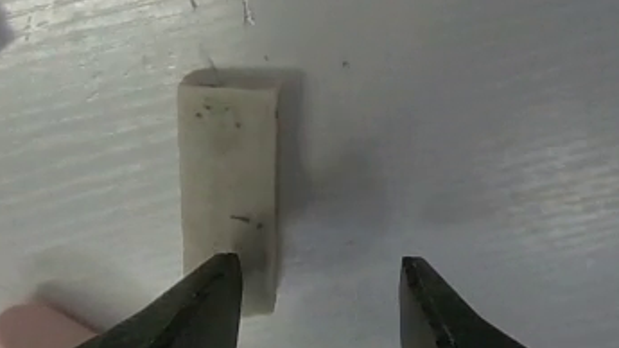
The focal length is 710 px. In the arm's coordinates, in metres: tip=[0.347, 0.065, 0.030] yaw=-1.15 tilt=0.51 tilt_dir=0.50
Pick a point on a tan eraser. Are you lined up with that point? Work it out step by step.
Tan eraser: pixel (230, 191)
Going straight down, the gripper lands at: (322, 243)
Offset right in the image ≈ -0.018 m
Offset up in the image ≈ 0.018 m
Image right, in the arm's axes = (cos(yaw), sin(yaw)) = (cos(-1.15), sin(-1.15)) = (0.408, -0.913)
Image up, in the arm's axes = (-sin(yaw), cos(yaw)) = (0.913, 0.408)
Move = offset right · image right + offset up · image up = -0.018 · (0.408, -0.913) + 0.018 · (0.913, 0.408) = (0.009, 0.024) m
New position = tip + move = (0.347, 0.065) + (0.009, 0.024) = (0.356, 0.089) m
Length of the move = √(0.009² + 0.024²) = 0.026 m
Lined up (within 0.02 m)? 0.026 ≥ 0.02, so no
